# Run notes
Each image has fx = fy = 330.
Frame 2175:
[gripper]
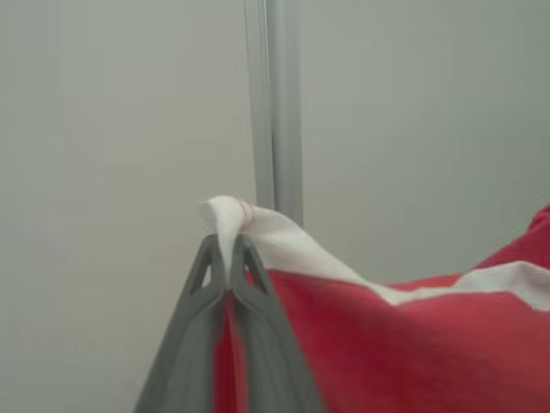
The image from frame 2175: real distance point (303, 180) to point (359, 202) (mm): 90
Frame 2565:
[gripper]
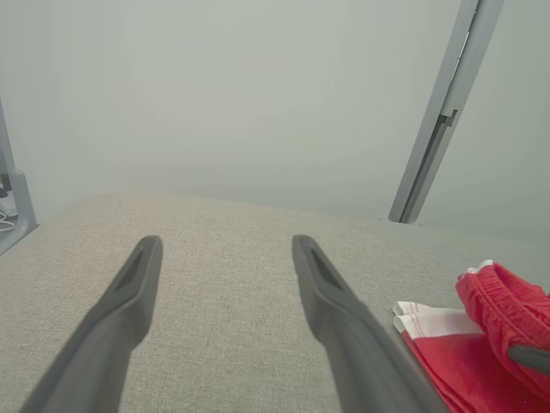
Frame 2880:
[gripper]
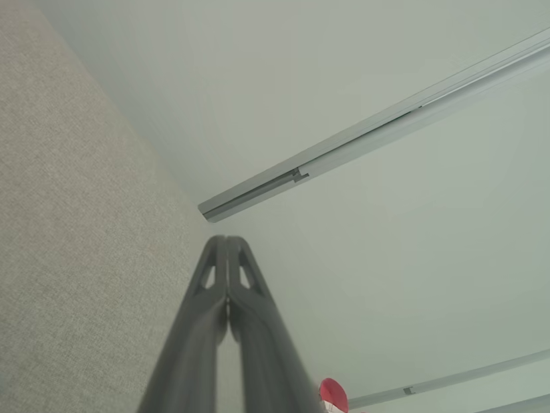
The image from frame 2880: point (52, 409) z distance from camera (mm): 153
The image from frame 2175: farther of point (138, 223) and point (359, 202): point (359, 202)
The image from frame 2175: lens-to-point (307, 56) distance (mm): 381
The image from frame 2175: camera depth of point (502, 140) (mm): 510
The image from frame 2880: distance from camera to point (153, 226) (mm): 307
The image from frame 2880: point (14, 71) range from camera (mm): 223
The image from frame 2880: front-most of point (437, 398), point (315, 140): point (315, 140)
